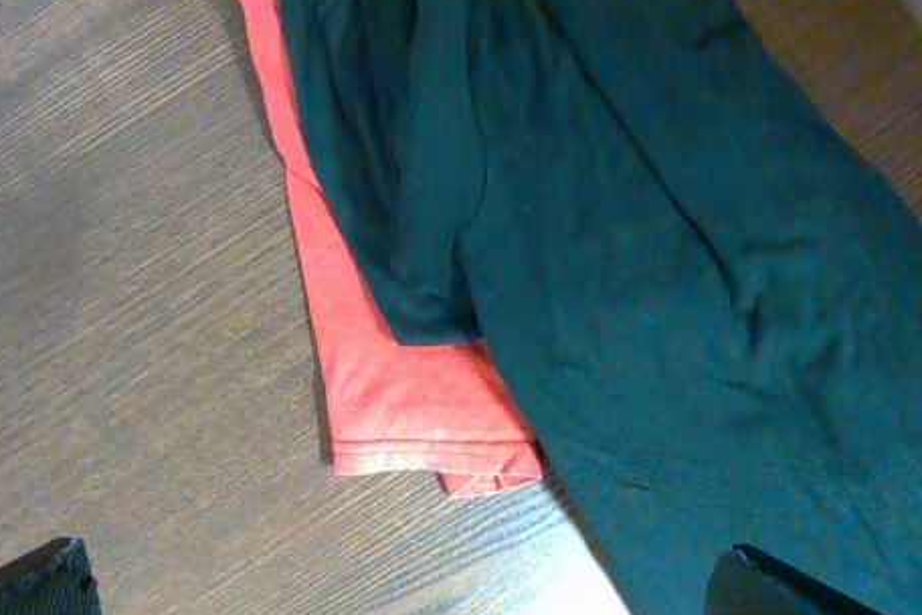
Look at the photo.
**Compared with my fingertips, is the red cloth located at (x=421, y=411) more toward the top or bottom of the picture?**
Top

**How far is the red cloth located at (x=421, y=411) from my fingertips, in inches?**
8.1 in

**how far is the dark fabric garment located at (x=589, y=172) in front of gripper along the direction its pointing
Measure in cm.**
22.2 cm

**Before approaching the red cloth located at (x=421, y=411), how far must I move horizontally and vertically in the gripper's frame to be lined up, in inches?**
0.3 in to the right, 3.3 in down

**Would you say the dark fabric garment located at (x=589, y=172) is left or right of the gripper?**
Right

